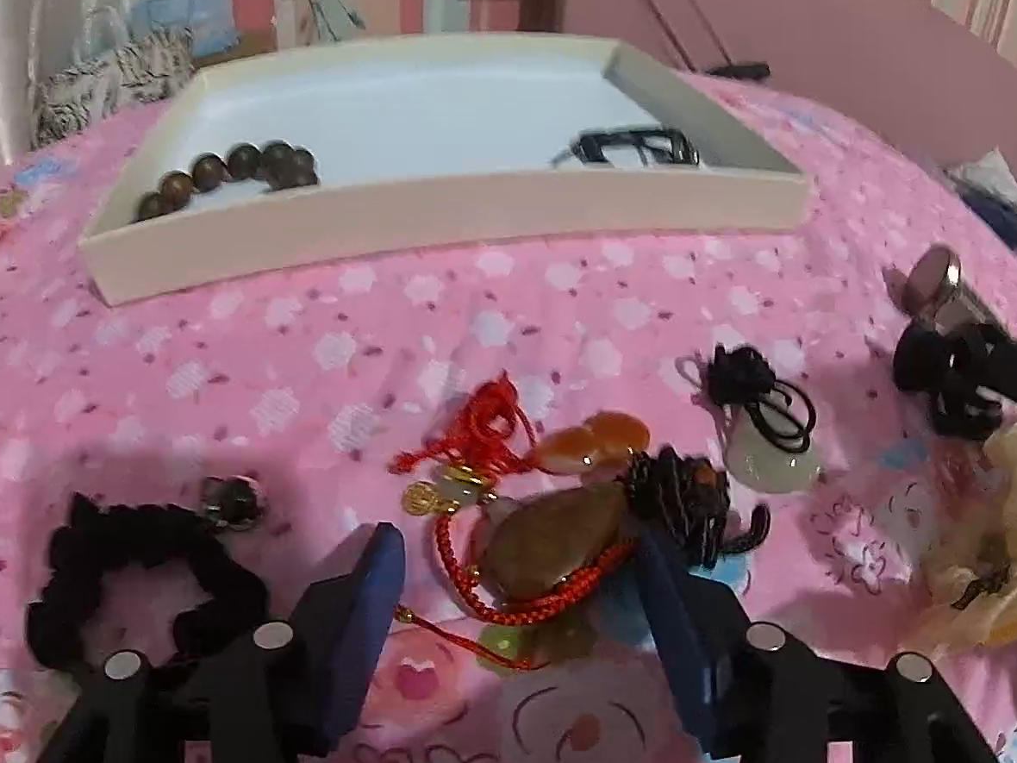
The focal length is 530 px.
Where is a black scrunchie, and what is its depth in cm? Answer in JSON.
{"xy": [93, 545], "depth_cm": 9.8}
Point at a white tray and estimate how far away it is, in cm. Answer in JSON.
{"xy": [438, 140], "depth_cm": 26.4}
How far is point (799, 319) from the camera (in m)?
0.195
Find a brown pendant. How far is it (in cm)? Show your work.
Location: (558, 533)
Edges: (487, 581), (621, 488)
Span in the image = √((621 - 487)² + (581 - 488)²) = 163 px
Real span ≈ 3.9 cm
Depth = focal length × real span / span in the image = 530 × 3.9 / 163 = 12.7 cm
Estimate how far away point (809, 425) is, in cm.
13.9
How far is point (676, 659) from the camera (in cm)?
8.3
